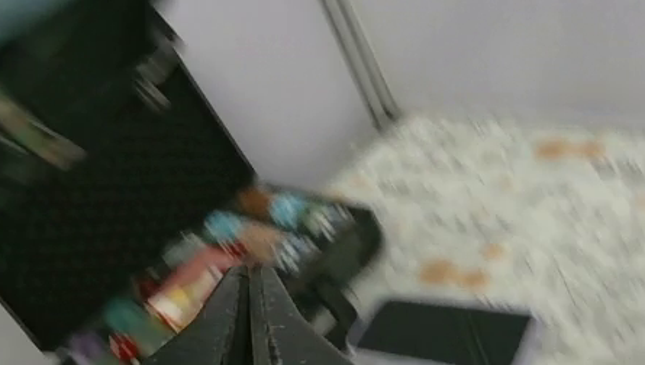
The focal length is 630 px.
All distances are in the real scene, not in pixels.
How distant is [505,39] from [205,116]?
0.359 m

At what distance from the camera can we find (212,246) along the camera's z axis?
67.1 cm

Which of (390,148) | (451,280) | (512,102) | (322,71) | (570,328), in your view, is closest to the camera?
(570,328)

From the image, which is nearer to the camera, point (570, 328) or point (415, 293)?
point (570, 328)

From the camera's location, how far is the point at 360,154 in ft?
2.890

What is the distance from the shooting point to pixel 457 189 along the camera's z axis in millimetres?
709

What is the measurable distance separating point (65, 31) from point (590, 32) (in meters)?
0.598

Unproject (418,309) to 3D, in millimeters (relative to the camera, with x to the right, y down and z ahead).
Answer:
(83, 113, 565)

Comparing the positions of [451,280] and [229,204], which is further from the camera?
[229,204]

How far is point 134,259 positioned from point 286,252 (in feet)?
0.682

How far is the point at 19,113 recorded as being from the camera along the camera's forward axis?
0.185m

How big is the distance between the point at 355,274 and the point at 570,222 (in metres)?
0.204

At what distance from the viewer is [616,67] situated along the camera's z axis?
661 mm

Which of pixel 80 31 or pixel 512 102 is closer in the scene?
pixel 80 31

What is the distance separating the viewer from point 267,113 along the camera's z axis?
0.873 meters

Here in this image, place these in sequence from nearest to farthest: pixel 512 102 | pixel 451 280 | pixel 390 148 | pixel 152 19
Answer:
1. pixel 152 19
2. pixel 451 280
3. pixel 512 102
4. pixel 390 148

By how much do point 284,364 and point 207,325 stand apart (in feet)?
0.072

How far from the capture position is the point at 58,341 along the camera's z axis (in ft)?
2.182

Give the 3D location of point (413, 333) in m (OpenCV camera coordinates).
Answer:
(0.076, 0.129, 0.542)

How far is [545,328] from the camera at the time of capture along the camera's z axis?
506 millimetres

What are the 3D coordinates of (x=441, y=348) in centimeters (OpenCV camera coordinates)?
(9.5, 13.5, 51.6)

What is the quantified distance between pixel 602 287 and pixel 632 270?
2.8 cm

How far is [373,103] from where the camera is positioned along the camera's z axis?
97.0 centimetres
